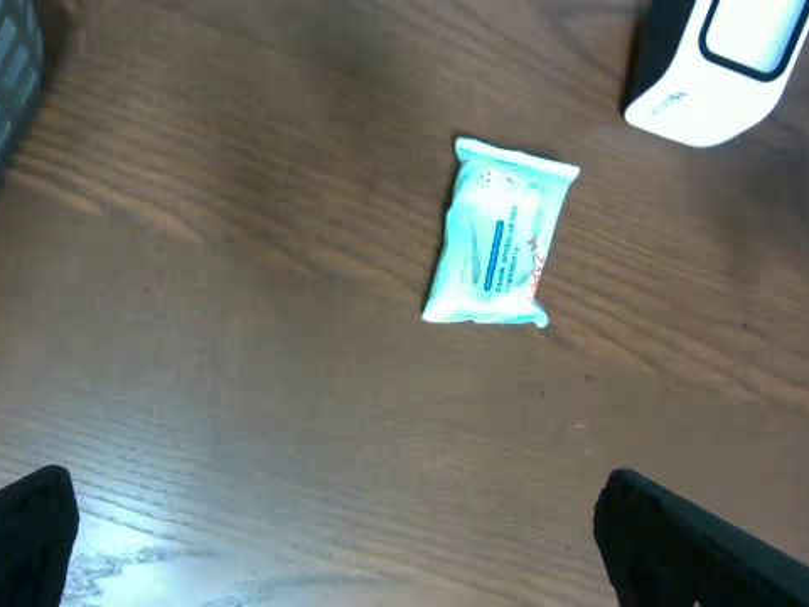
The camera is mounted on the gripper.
Is the pale green toilet tissue pack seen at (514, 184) left or right of the robot hand?
1. left
2. right
2.
Robot, how far forward along the approach axis is the pale green toilet tissue pack from your fingertips?
1. 0.294 m
2. 0.174 m
1.
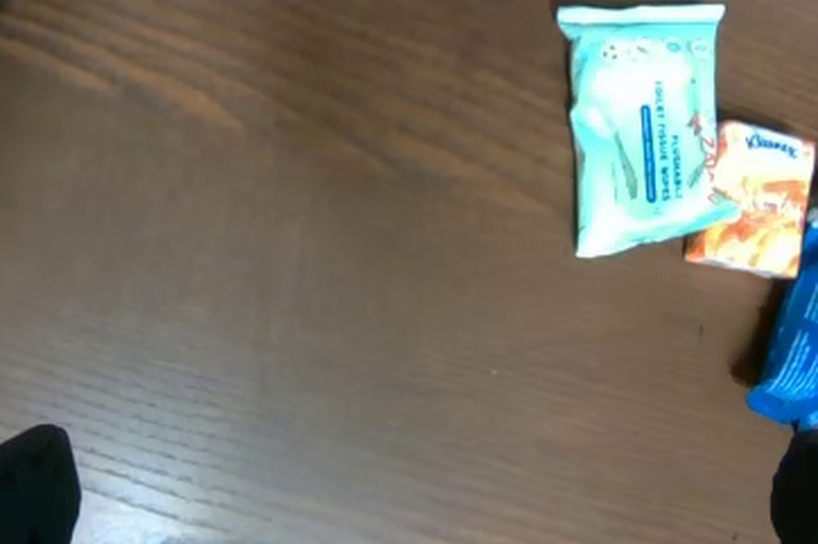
Is the pale green packet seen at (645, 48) left or right of the robot hand?
1. left
2. right
2.
Robot, how far forward along the approach axis is the pale green packet from your fingertips?
1. 0.560 m
2. 0.299 m
2.
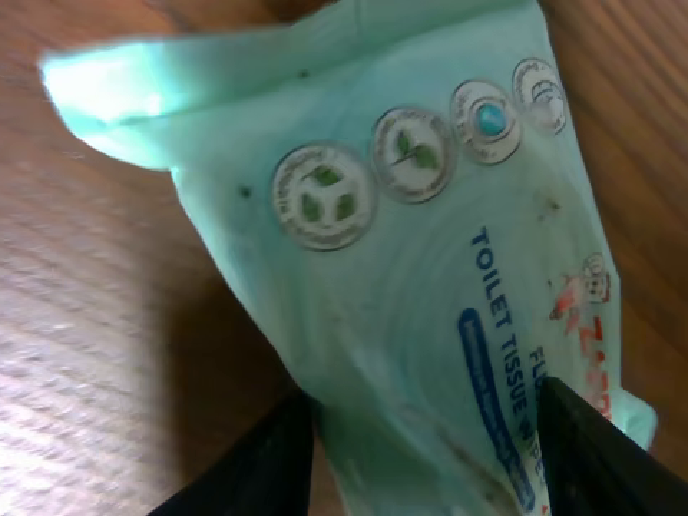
Robot, how far forward along the approach axis is the pale green toilet tissue pack from your fingertips?
0.013 m.
